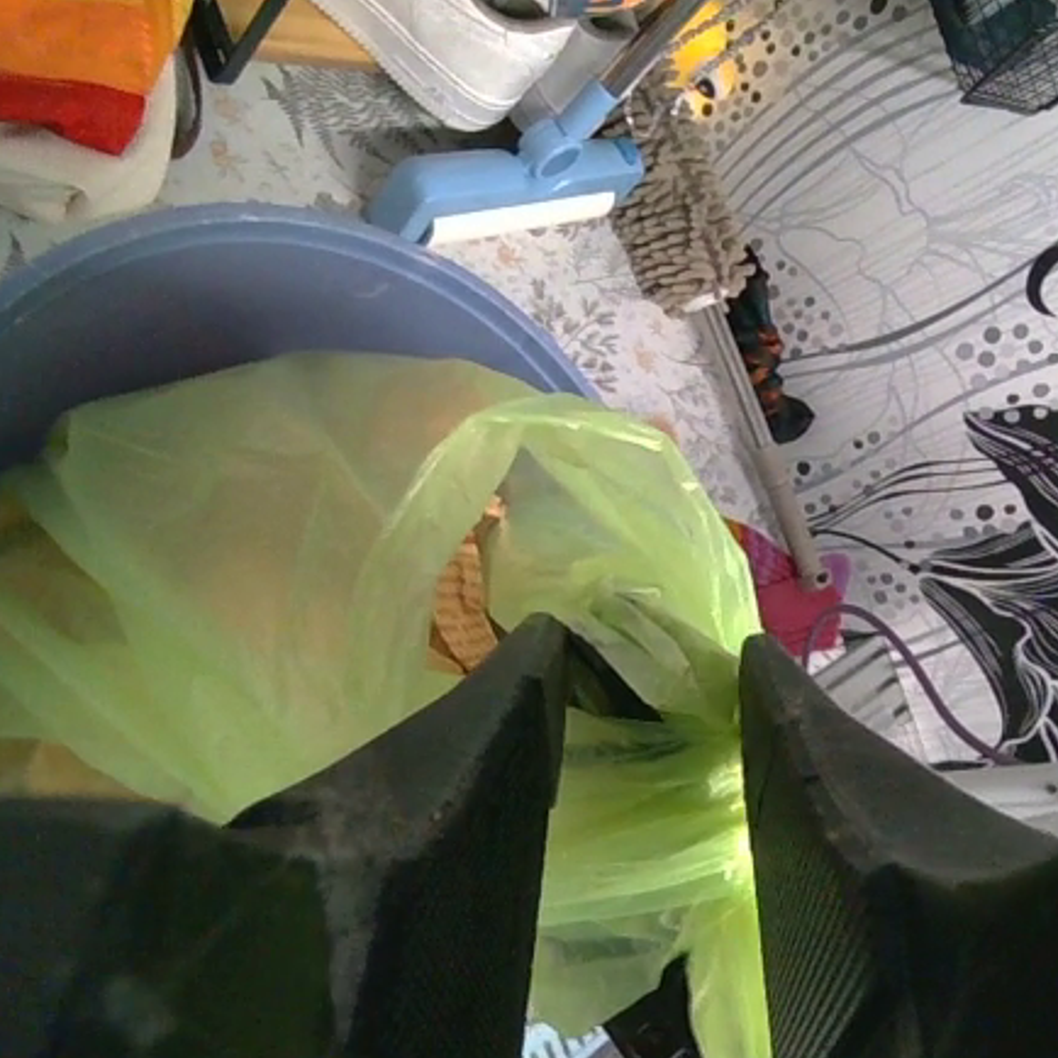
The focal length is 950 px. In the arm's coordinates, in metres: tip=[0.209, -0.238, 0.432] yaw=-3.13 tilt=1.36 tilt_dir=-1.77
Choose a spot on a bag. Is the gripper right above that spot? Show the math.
Bag: at (642, 786)
Going straight down, the gripper lands at: (649, 641)
Error right in the image ≈ 0.004 m
Error up in the image ≈ -0.021 m
Image right, in the arm's axes = (cos(yaw), sin(yaw)) = (cos(-3.13), sin(-3.13)) = (-1.000, -0.012)
Image up, in the arm's axes = (-sin(yaw), cos(yaw)) = (0.012, -1.000)
Move = error right · image right + error up · image up = 0.004 · (-1.000, -0.012) + (-0.021) · (0.012, -1.000) = (-0.004, 0.021) m
Goal = tip + move = (0.209, -0.238) + (-0.004, 0.021) = (0.205, -0.217) m
Length of the move = √((-0.004)² + 0.021²) = 0.021 m
Lined up (within 0.02 m)? 0.021 ≥ 0.02, so no
